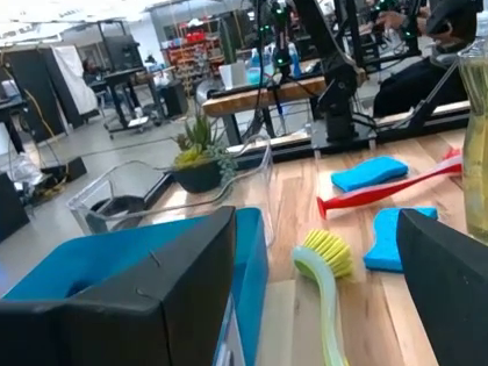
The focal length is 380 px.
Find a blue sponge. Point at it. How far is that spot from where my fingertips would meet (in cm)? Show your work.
Where the fingertips would meet: pixel (324, 228), depth ≈ 11.0 cm
Blue sponge: pixel (381, 169), depth ≈ 61.1 cm
Forward = object depth - fingertip depth = 61.1 - 11.0 = 50.1 cm
Right of the fingertips ≈ 13.9 cm
Down from the fingertips ≈ -0.9 cm
Distance = √(forward² + right² + down²) = √(50.1² + 13.9² + (-0.9)²) = 52.0 cm
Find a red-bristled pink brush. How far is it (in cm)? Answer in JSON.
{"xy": [363, 195], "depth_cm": 52.8}
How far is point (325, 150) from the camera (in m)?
0.769
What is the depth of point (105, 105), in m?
4.830
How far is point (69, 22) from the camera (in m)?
4.568
